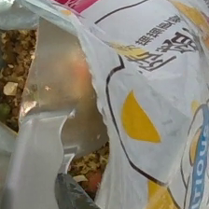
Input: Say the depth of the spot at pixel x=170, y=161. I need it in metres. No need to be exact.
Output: 0.19
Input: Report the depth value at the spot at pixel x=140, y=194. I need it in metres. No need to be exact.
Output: 0.17
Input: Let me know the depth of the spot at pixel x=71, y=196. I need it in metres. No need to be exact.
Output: 0.12
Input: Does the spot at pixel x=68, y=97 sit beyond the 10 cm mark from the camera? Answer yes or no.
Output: Yes.
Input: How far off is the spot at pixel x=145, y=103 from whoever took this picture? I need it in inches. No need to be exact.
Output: 7
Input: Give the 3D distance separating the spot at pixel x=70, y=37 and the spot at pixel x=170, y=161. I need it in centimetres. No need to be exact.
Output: 7
